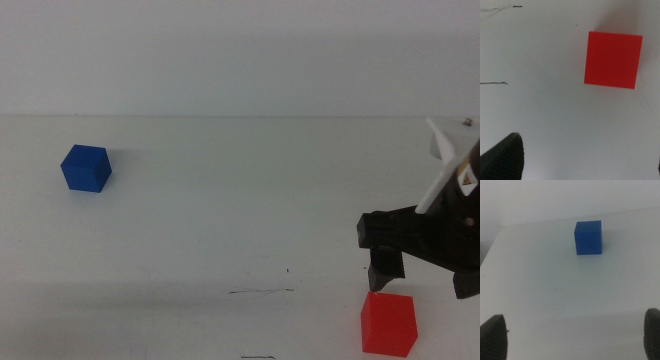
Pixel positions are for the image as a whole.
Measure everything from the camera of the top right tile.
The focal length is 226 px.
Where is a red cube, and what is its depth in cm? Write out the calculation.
Location: (612, 59)
Edges: (610, 86), (615, 33)
Apparent size = sqrt((615 - 610)**2 + (86 - 33)**2) = 53 px
Physical size ~ 4.7 cm
Distance from the camera = focal length * physical size / apparent size = 226 * 4.7 / 53 = 20.0 cm
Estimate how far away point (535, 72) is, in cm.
27.1
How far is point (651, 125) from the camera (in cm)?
26.8
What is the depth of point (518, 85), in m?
0.277
